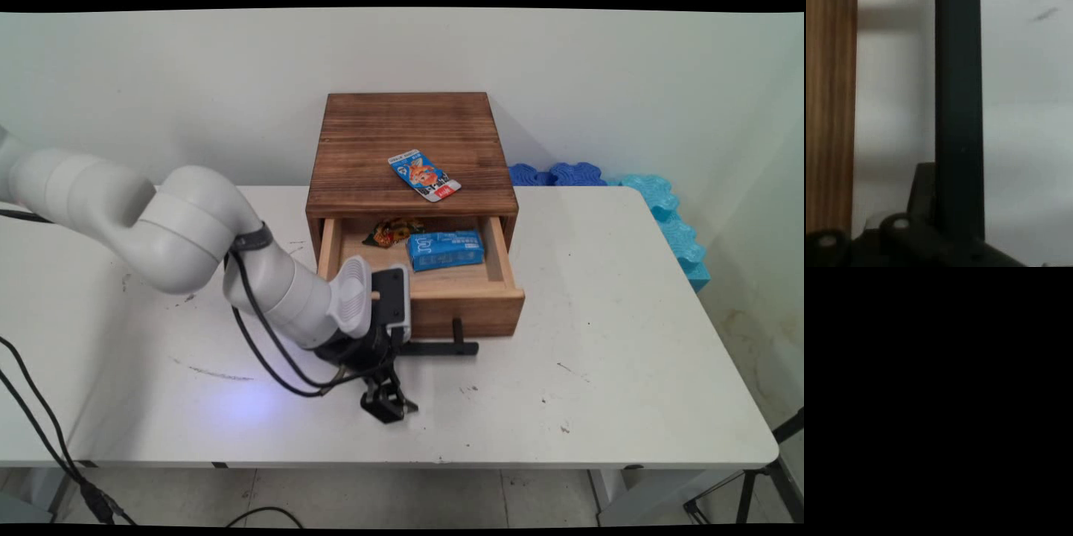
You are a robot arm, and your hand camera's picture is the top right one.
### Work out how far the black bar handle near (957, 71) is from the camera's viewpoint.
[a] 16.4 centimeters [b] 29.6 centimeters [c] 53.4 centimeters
a

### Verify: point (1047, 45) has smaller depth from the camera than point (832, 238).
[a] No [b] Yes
a

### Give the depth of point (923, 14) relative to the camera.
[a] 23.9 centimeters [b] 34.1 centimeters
a

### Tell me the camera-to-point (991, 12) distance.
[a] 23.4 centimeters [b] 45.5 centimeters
a

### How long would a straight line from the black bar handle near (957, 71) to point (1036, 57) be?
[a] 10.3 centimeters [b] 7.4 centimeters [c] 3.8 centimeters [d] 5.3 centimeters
b

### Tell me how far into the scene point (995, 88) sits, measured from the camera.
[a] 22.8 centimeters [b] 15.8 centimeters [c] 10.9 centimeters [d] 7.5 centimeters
a

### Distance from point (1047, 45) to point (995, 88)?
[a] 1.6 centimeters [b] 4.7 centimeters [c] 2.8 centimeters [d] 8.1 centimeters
c

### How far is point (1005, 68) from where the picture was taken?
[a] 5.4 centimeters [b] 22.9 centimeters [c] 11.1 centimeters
b

